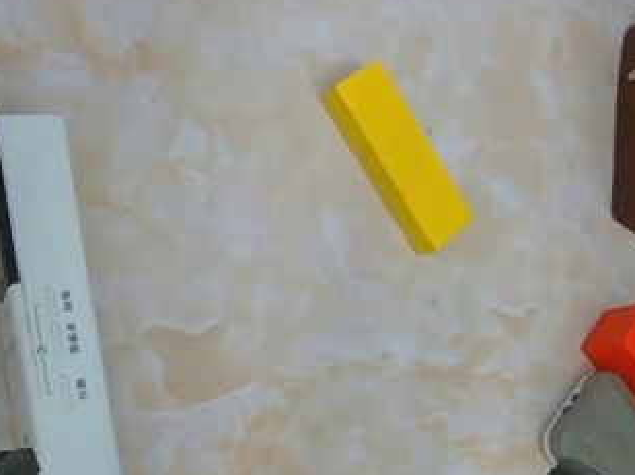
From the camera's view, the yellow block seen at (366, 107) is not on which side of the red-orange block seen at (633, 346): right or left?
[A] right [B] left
A
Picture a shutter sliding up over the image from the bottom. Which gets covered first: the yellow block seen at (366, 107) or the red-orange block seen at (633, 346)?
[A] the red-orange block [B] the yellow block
A
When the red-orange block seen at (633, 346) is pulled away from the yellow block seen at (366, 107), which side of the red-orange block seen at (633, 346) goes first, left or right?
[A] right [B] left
A
